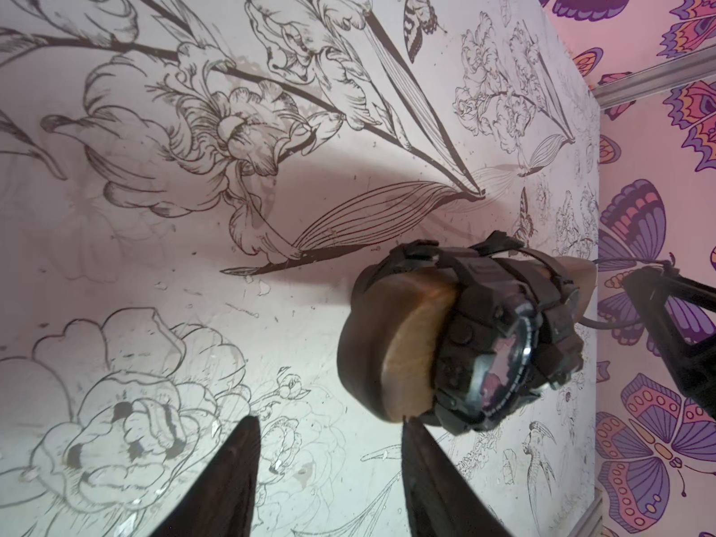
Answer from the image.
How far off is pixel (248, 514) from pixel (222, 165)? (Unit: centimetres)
13.0 cm

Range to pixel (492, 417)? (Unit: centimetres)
12.3 cm

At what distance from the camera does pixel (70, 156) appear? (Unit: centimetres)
10.3 cm

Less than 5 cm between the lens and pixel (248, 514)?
no

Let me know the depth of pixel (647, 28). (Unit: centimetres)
51.5 cm

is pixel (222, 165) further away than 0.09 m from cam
yes

